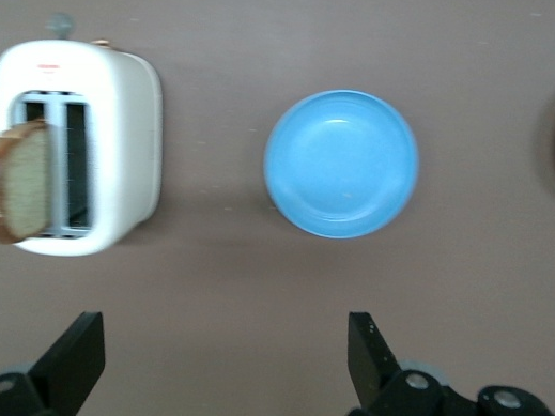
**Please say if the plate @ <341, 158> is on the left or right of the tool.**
right

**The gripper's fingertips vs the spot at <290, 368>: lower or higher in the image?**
higher

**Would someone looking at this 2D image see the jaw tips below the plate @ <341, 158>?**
yes

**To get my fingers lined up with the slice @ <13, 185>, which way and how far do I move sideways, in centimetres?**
left: 20.1

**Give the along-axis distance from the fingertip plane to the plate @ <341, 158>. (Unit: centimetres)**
40.2

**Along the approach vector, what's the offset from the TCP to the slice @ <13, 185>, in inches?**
7.9

